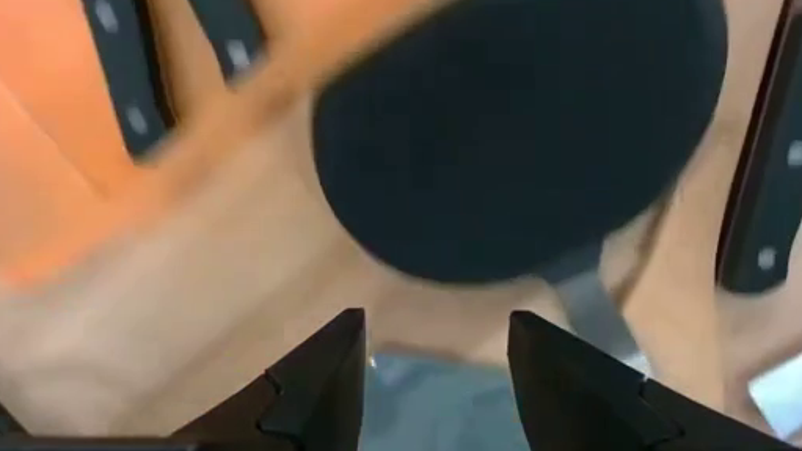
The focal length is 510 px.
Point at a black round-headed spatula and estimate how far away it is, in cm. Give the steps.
Position in the image: (526, 113)
Endpoints: (340, 222), (723, 12)
Size in the image = √((723 - 340)² + (222 - 12)²) = 437 px
Real size ≈ 13.5 cm
Distance = focal length × real size / size in the image = 510 × 13.5 / 437 = 15.8 cm
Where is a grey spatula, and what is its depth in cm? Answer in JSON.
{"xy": [455, 420], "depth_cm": 21.7}
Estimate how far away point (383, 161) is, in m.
0.16
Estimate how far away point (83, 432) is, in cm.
23.1
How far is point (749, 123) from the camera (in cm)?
18.4
